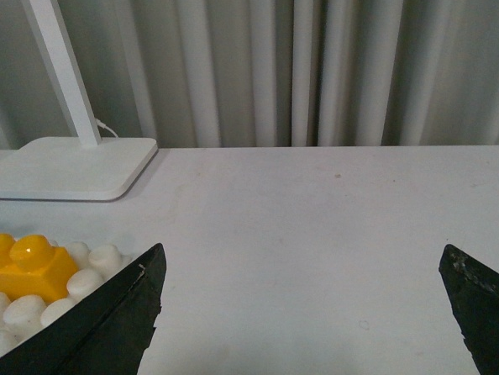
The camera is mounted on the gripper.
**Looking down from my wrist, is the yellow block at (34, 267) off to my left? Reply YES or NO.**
YES

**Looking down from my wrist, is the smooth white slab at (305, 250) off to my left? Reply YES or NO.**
NO

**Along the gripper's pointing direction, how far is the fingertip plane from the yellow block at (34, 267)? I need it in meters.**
0.108 m

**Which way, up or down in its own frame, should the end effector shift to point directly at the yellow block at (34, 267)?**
down

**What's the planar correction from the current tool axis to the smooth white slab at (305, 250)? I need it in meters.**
0.028 m to the right and 0.165 m down

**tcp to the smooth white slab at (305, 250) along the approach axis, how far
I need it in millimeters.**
181 mm

